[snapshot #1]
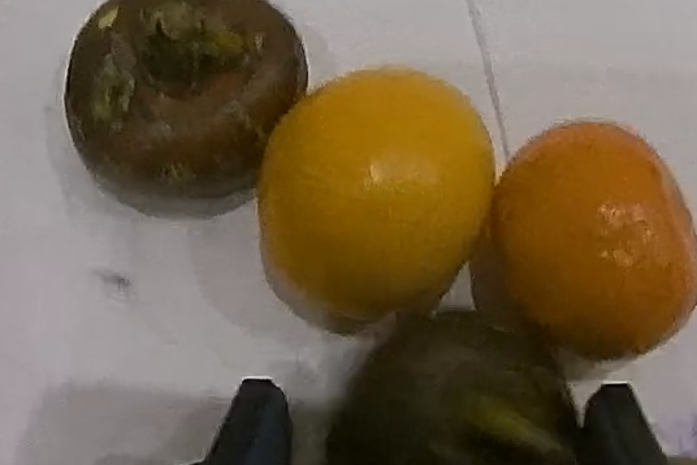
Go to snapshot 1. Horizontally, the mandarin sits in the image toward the right.
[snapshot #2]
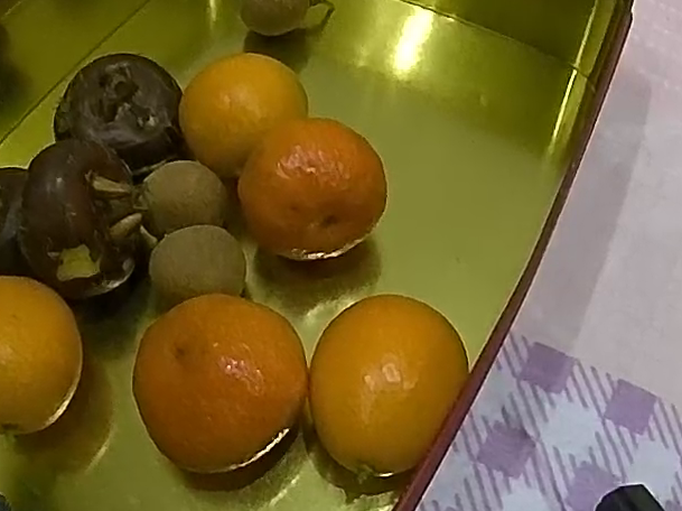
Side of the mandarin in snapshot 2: left.
